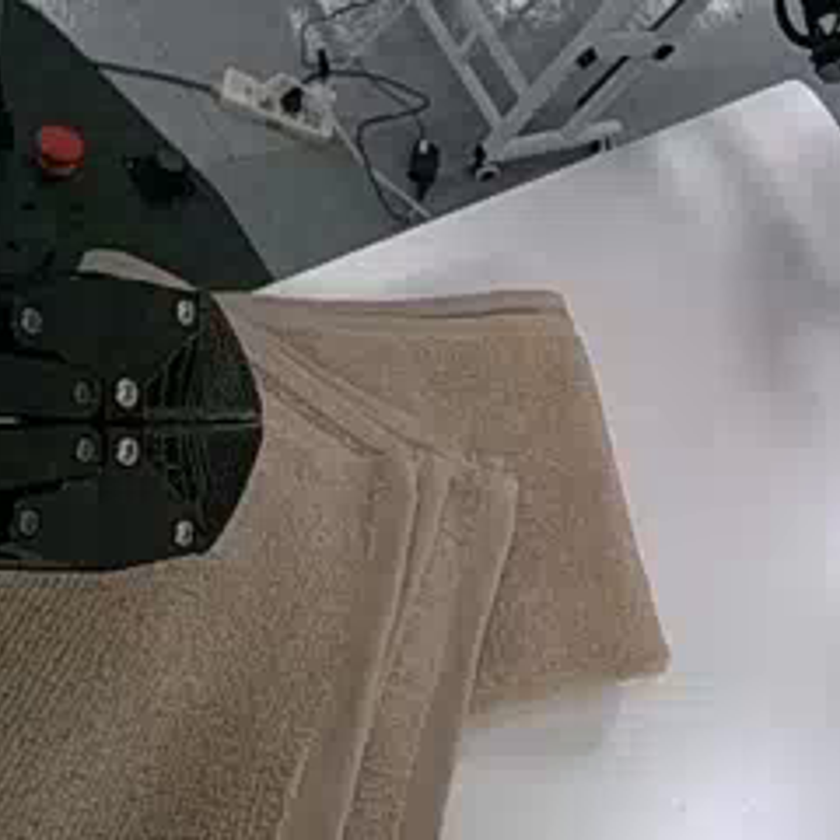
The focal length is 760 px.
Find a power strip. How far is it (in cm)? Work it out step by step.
Location: (250, 96)
Endpoints: (223, 88), (335, 118)
Size in pixels = sqrt((335 - 223)**2 + (118 - 88)**2) = 116 px
Real size ~ 19.6 cm
Distance = focal length * real size / size in pixels = 760 * 19.6 / 116 = 128.4 cm
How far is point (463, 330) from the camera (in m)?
0.339
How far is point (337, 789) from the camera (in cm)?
24.6
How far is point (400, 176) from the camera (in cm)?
152.2
